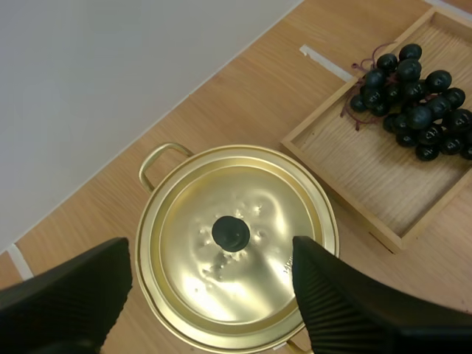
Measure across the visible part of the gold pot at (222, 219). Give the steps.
Actual size ≈ 16.8 cm
Edge pixels: (136, 246), (338, 252)
Apparent size = √((338 - 136)² + (252 - 246)²) = 202 px
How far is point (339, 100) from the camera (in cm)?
33.1
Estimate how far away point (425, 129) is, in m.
0.27
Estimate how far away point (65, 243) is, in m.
0.34
